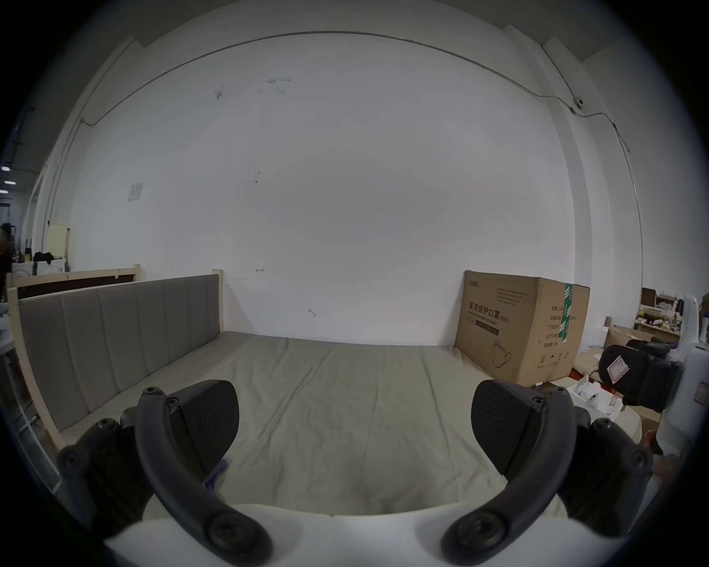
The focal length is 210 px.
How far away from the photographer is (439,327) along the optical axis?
125.0 centimetres

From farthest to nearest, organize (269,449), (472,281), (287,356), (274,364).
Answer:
(472,281)
(287,356)
(274,364)
(269,449)

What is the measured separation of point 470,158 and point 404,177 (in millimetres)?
551

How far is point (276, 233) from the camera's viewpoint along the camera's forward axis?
113.9 cm

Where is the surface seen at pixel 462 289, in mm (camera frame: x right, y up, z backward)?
(689, -30, -1235)

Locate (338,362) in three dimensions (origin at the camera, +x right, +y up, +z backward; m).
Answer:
(-0.078, -0.365, -0.935)

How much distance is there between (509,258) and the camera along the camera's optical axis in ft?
4.048

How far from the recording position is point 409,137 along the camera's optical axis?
111.8 cm

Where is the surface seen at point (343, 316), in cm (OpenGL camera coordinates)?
(-6.4, -18.8, -120.6)

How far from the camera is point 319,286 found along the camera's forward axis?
1182mm

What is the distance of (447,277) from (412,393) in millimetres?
780

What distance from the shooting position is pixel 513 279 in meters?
0.787

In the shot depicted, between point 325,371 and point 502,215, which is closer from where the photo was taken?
point 325,371

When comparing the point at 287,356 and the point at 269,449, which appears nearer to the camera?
the point at 269,449

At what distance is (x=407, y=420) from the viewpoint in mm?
547

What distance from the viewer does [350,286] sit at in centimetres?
119.3

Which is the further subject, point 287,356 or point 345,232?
point 345,232

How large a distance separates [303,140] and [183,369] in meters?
1.387

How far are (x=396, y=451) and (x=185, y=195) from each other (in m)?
1.777

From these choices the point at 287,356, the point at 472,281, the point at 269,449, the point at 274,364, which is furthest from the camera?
the point at 472,281

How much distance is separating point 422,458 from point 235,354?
885mm

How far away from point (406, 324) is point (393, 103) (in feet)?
4.945

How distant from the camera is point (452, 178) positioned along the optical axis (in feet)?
3.798
